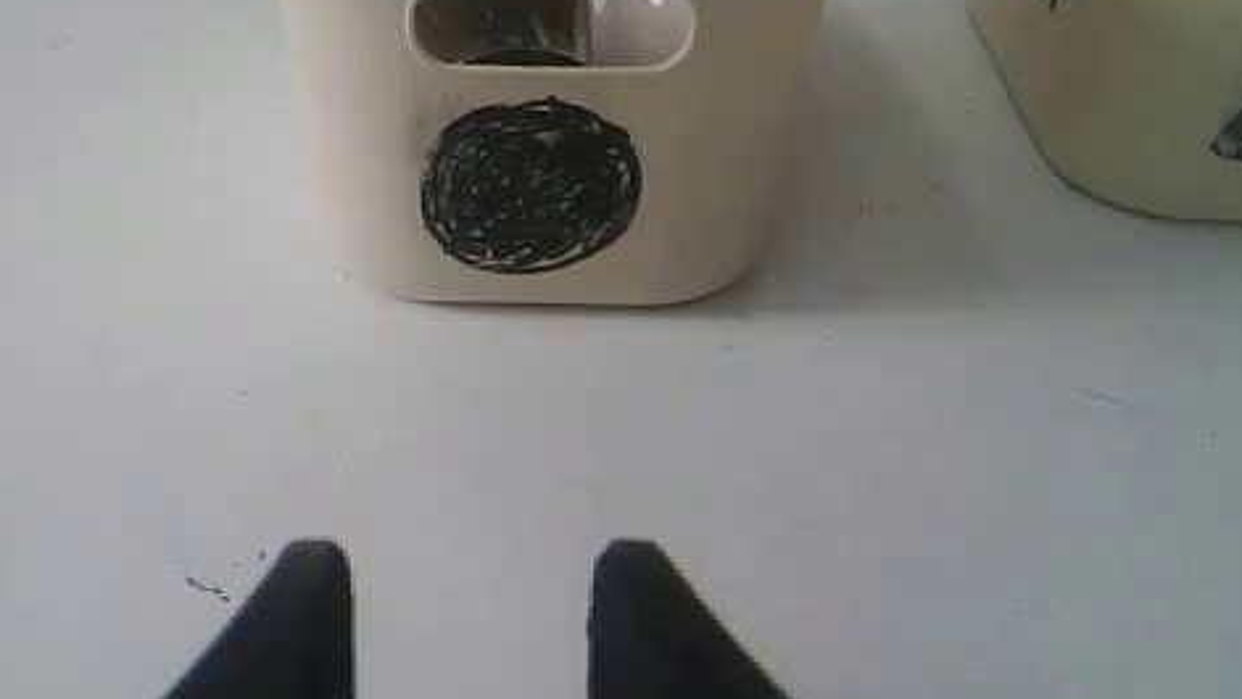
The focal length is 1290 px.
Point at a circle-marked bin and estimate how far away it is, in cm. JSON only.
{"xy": [613, 180], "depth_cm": 37.7}
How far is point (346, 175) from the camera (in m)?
0.39
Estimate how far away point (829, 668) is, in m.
0.31
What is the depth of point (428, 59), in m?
0.35
